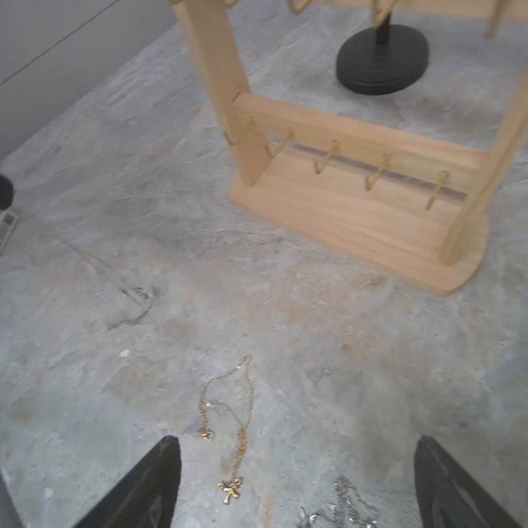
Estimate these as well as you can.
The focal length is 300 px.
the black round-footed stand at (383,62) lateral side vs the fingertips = right
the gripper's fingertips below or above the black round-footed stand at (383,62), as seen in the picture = below
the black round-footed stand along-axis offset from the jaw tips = 38.8cm
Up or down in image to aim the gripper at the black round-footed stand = up
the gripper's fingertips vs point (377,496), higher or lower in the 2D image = higher
